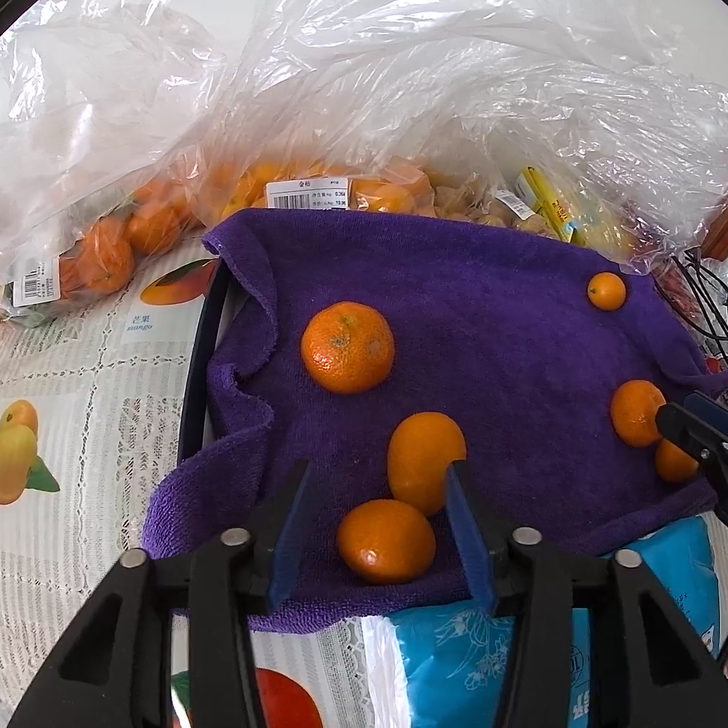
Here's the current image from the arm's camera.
Operator: For moving the small kumquat to the round orange at pixel 387,541, state the direction in the image: up or down.
Robot: down
Operator: The small kumquat stays put while the large mandarin is moved to it. Is that move closer to the camera or farther from the camera?
Robot: farther
Operator: Is the blue package to the left or right of the large mandarin in the image?
Robot: right
Operator: When the blue package is the comparison point, does the large mandarin sit farther from the camera or closer to it?
Robot: farther
Operator: Does the large mandarin measure under 3 cm across? Answer yes or no.
Robot: no
Operator: Thinking about the purple towel at pixel 473,325, would the round orange at pixel 387,541 need to go farther away from the camera or closer to the camera to end up in the same spot?
Robot: farther
Operator: For the large mandarin to reach the blue package, which vertical direction in the image does it need to move?
Robot: down
